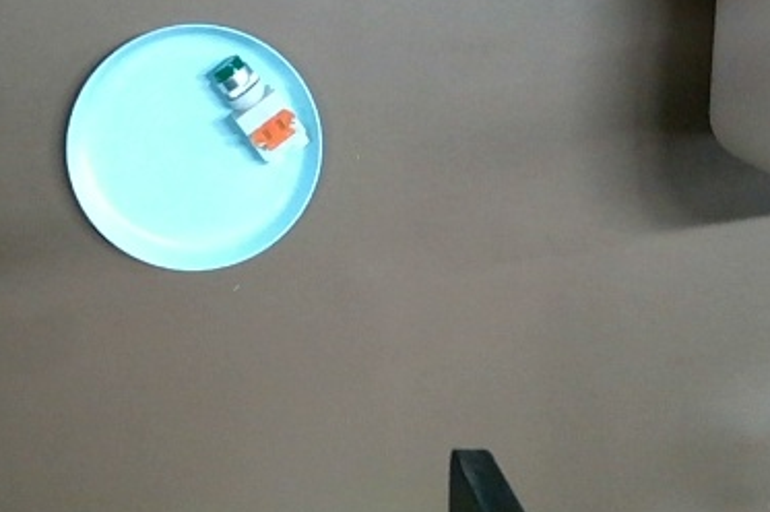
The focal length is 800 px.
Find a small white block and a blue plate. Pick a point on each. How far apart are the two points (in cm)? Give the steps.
Small white block: at (259, 110), depth ≈ 56.6 cm
Blue plate: at (141, 182), depth ≈ 59.1 cm
Difference across the image ≈ 10.1 cm
Depth difference = 59.1 − 56.6 = 2.5 cm
Distance = √(difference across the image² + depth difference²) = √(10.1² + 2.5²) = 10.4 cm
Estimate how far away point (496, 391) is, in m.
0.70
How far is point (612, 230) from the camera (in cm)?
66.9
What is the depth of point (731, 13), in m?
0.59
